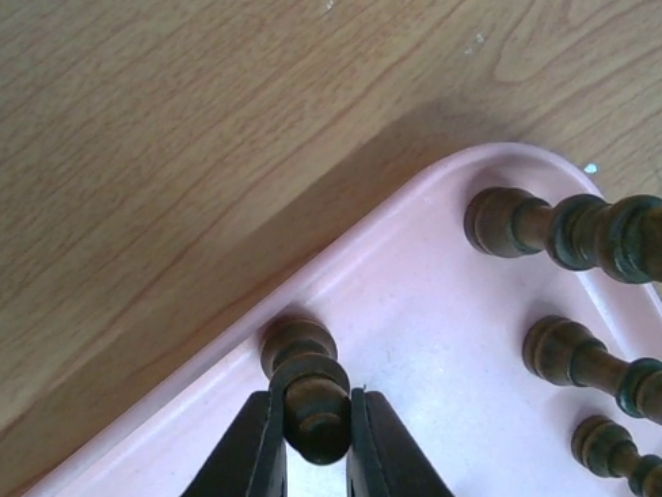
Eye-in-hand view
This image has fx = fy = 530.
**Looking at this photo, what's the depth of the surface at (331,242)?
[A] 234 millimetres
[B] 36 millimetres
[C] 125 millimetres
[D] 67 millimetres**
C

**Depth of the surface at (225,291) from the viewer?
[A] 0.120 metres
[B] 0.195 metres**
A

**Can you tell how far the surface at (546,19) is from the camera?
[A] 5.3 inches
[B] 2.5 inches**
A

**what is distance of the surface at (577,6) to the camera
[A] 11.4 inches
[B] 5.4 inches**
B

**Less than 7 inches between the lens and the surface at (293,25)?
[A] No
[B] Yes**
B

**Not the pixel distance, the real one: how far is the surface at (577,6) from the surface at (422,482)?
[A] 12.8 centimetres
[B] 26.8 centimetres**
A

